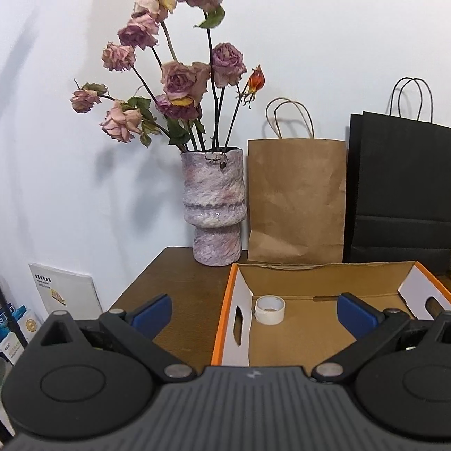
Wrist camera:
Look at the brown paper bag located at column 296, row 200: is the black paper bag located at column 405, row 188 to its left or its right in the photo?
right
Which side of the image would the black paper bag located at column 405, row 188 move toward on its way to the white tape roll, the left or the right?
left
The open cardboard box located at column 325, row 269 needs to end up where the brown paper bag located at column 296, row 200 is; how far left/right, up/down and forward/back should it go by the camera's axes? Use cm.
3.4 cm to the left, 12.6 cm up, 10.8 cm forward
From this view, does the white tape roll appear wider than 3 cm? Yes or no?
yes
